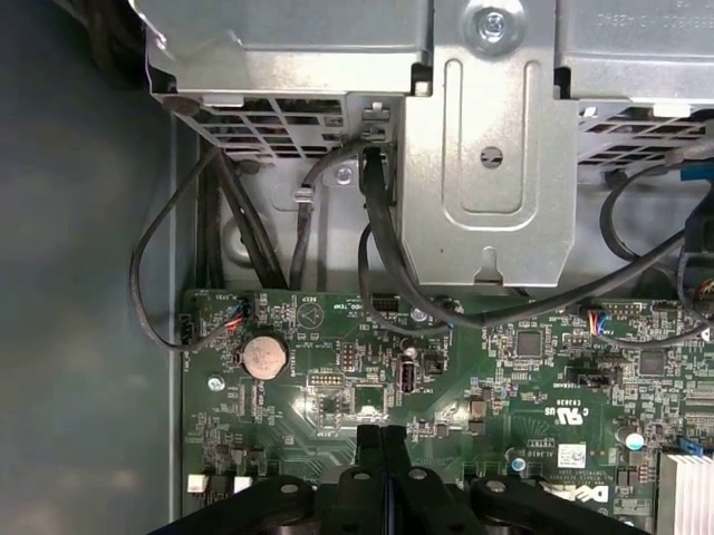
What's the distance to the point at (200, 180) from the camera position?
About 21.6 cm.
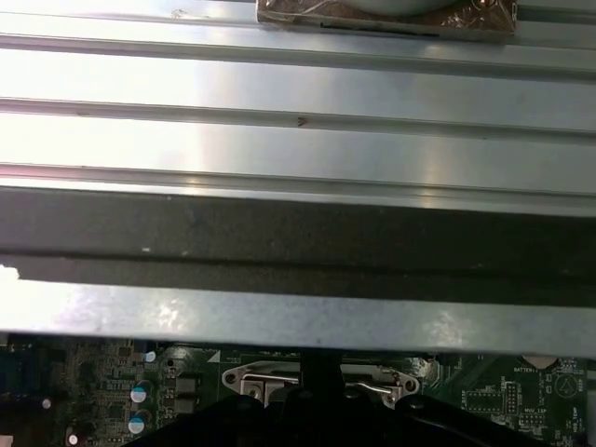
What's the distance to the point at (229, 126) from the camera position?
About 22.6 cm.
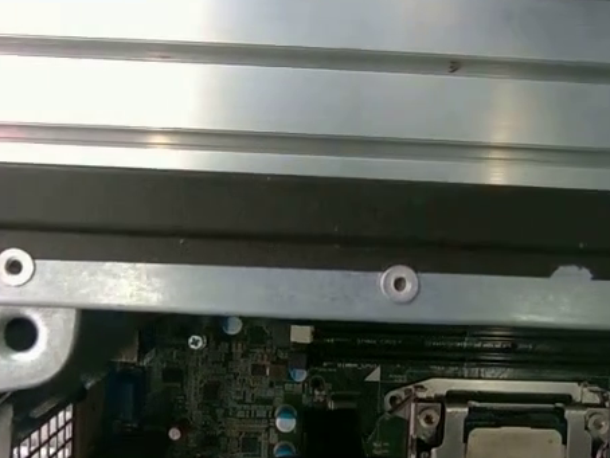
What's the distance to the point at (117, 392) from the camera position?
About 20.5 cm.
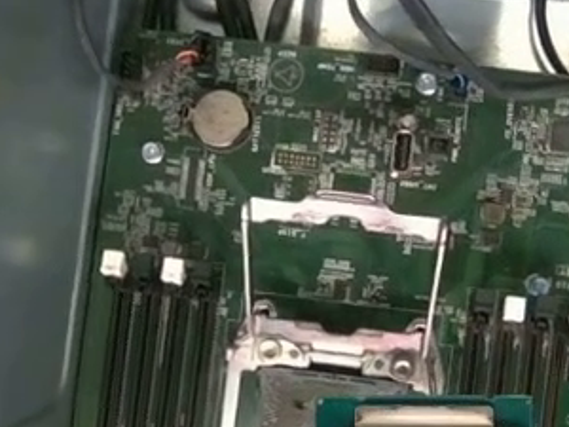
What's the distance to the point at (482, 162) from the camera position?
About 26.1 cm.
